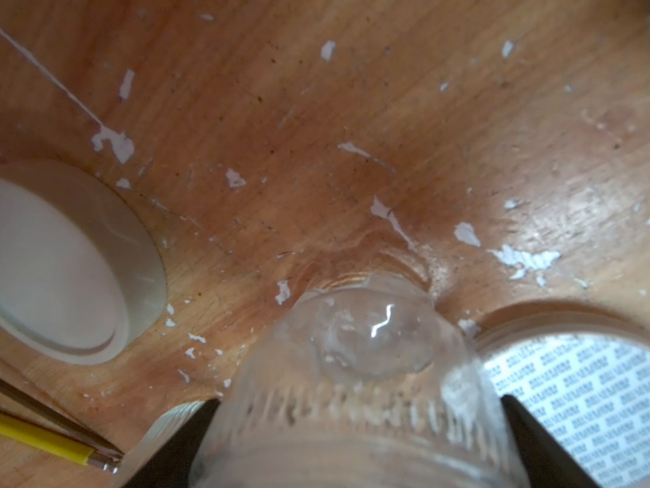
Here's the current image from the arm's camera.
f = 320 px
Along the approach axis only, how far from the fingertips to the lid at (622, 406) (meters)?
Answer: 0.011 m
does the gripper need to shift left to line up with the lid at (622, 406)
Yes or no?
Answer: no
